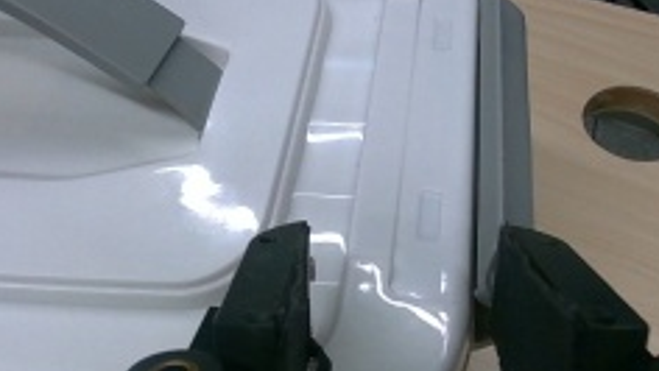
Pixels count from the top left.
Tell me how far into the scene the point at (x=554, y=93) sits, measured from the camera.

12.3 in

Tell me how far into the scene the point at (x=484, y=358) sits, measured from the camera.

9.1 in

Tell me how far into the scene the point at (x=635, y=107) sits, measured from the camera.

12.3 in

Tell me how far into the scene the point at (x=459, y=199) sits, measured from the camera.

4.8 in

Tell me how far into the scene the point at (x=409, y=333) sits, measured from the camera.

3.9 in

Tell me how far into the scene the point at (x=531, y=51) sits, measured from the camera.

13.1 in

